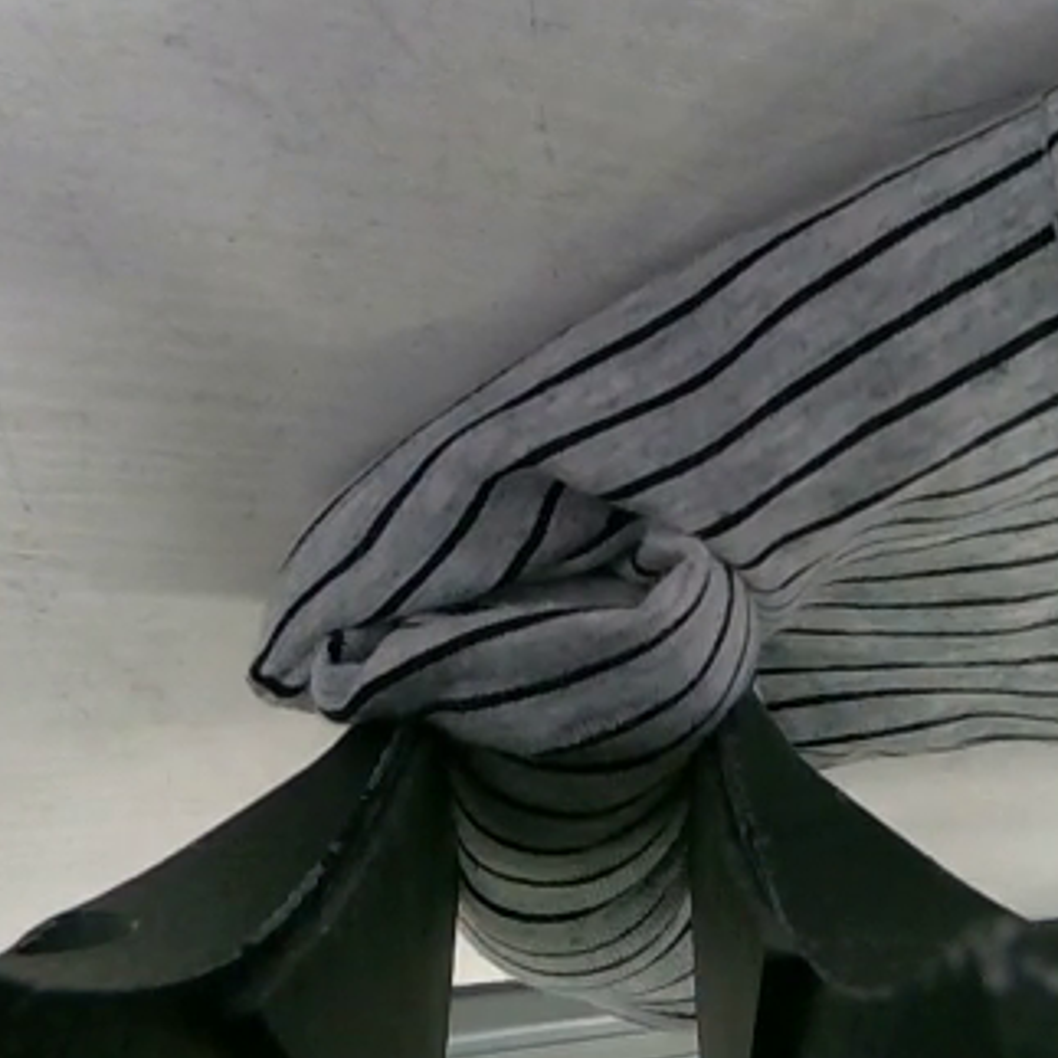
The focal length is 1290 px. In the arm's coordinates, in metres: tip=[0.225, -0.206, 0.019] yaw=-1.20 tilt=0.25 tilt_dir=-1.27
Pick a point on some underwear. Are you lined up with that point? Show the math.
Underwear: pixel (964, 447)
Going straight down, the gripper lands at: (585, 674)
Error right in the picture ≈ 0.033 m
Error up in the picture ≈ 0.043 m
Picture right, in the arm's axes = (cos(yaw), sin(yaw)) = (cos(-1.20), sin(-1.20)) = (0.362, -0.932)
Picture up, in the arm's axes = (-sin(yaw), cos(yaw)) = (0.932, 0.362)
Move = error right × picture right + error up × picture up = 0.033 × (0.362, -0.932) + 0.043 × (0.932, 0.362) = (0.052, -0.015) m
Target = tip + move = (0.225, -0.206) + (0.052, -0.015) = (0.277, -0.221) m
Distance to move = √(0.052² + (-0.015)²) = 0.054 m
Lined up (within 0.02 m)? 0.054 ≥ 0.02, so no
